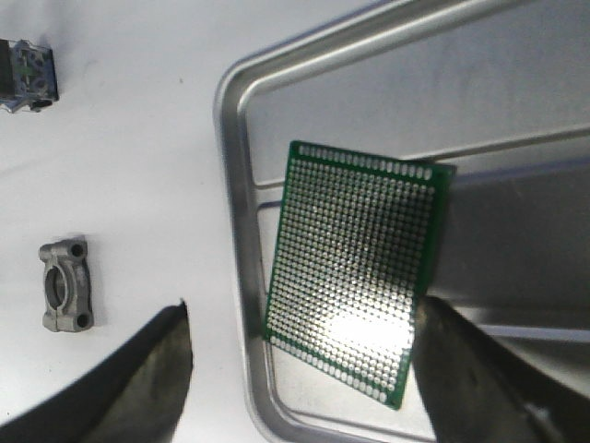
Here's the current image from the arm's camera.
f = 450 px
left or right from the gripper to the silver-grey tray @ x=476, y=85: right
sideways offset of the green circuit board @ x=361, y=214 from fingertips: right: 0.020 m
forward distance from the gripper tips along the gripper's axis to the green circuit board: 0.044 m
fingers to the silver-grey tray forward along the gripper's axis: 0.035 m
Image-frame vertical shift to point the jaws at the green circuit board: up
